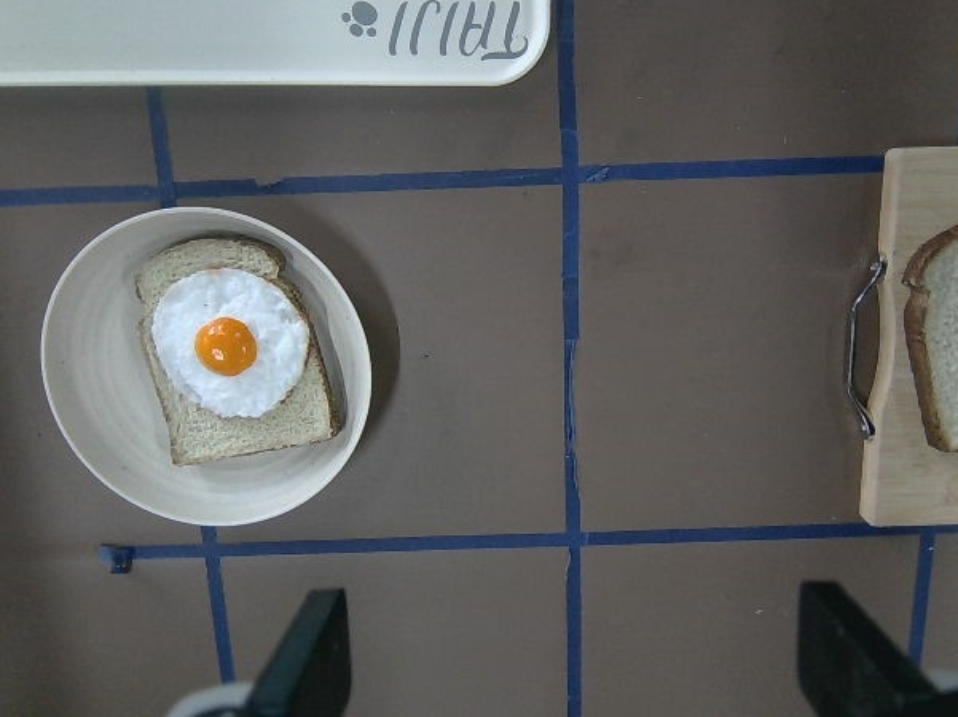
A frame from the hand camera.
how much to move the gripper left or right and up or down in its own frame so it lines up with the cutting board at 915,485 Right 10 in; down 3 in.
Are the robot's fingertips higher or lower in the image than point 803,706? Higher.
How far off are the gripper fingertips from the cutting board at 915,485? 16 in.
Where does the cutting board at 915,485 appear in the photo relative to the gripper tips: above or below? Above.
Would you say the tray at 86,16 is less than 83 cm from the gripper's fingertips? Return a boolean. True
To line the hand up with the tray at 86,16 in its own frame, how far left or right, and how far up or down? Left 10 in; up 8 in.
